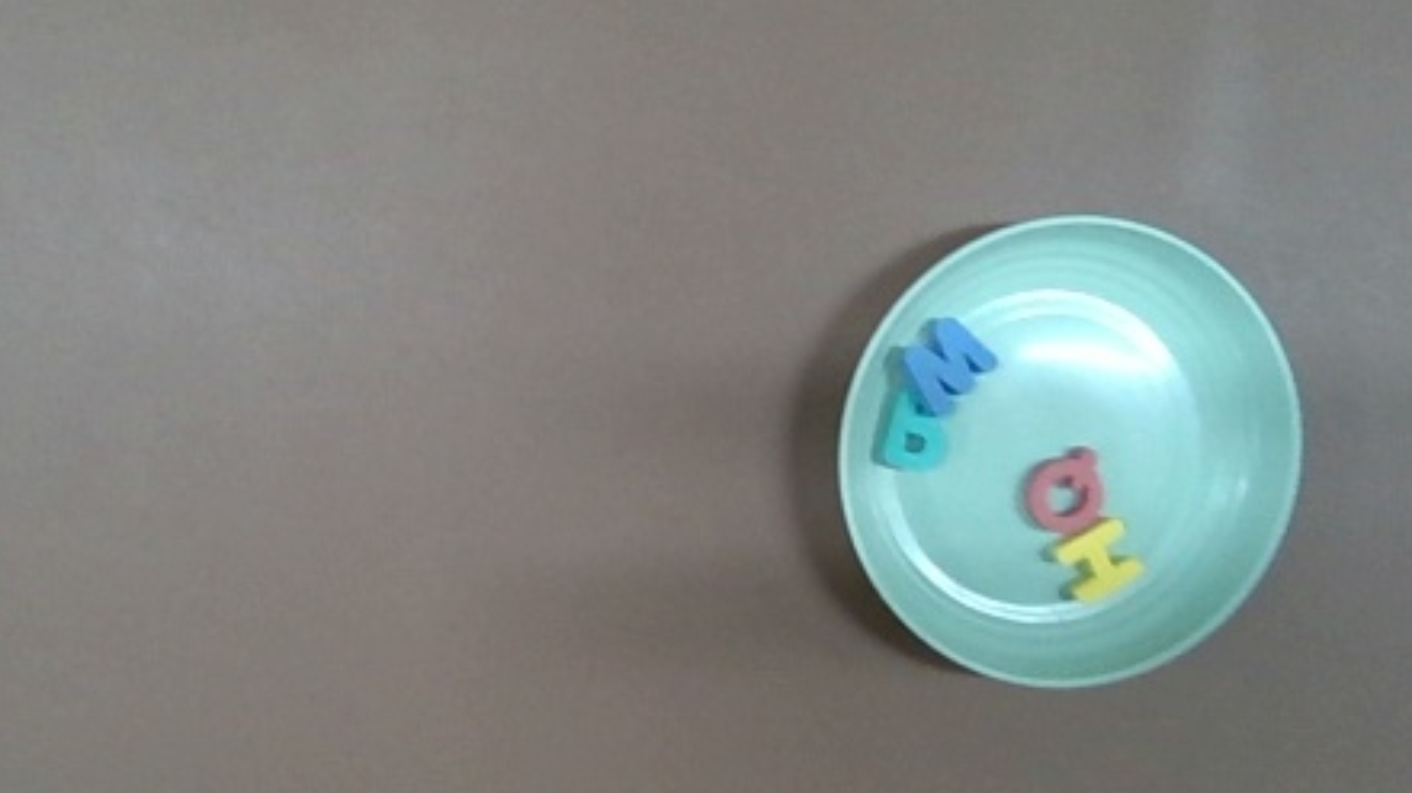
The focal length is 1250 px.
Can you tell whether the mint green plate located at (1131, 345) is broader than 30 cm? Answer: No.
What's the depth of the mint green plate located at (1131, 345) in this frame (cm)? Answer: It's 54.0 cm away.
